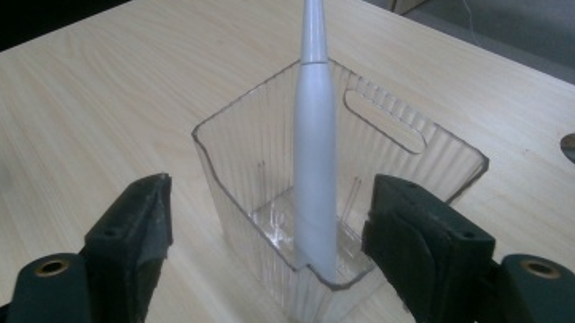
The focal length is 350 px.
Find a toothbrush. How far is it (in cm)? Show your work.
Location: (316, 166)
Endpoints: (295, 132), (335, 132)
Size in the image = 335 - 295 = 40 px
Actual size: about 2.1 cm
Distance = focal length * actual size / size in the image = 350 * 2.1 / 40 = 18.4 cm
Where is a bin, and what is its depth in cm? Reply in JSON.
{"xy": [252, 166], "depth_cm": 23.2}
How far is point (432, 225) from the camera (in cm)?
7.3
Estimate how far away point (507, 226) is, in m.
0.251
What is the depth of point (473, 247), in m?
0.066
